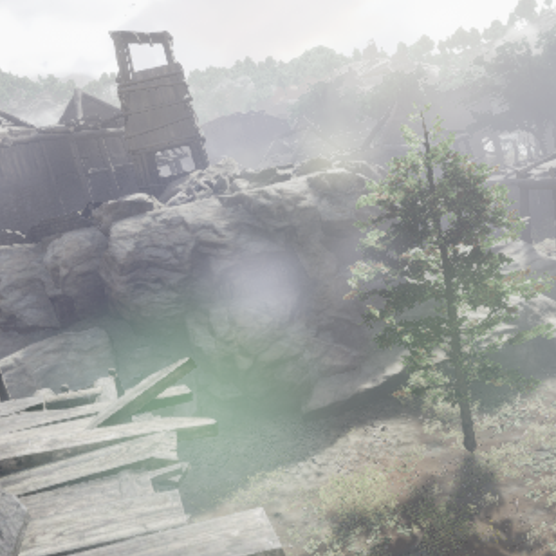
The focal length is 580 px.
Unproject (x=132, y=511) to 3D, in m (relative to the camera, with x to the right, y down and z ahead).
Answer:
(-1.11, 1.77, 4.78)

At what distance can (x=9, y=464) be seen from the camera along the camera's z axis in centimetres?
561

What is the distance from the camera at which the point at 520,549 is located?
36.8 ft

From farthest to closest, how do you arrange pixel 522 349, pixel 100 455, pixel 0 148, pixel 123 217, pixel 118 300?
pixel 0 148, pixel 123 217, pixel 118 300, pixel 522 349, pixel 100 455

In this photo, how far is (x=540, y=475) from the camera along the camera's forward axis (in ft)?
42.8

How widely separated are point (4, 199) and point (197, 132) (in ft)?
35.6

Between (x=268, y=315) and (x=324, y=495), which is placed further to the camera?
(x=268, y=315)

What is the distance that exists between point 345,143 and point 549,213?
38110 mm

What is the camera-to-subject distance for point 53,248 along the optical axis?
2374cm

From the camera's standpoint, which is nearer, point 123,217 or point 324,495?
point 324,495

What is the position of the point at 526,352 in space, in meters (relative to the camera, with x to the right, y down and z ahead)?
(7.49, 2.17, 17.46)

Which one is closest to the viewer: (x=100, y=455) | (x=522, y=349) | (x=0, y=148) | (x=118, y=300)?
(x=100, y=455)

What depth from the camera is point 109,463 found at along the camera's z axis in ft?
18.1

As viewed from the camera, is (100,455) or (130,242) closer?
(100,455)

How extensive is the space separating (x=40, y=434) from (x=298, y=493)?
8984 mm

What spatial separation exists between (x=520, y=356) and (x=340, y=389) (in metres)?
5.48

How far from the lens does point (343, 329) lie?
19.5 m

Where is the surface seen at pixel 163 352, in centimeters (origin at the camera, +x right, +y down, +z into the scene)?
(-389, 244, 2043)

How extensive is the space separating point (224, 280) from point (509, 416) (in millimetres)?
9909

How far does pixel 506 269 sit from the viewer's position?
77.9ft

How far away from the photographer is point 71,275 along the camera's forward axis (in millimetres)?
22186

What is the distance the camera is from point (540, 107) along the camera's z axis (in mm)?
47303

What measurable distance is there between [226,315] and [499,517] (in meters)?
9.98
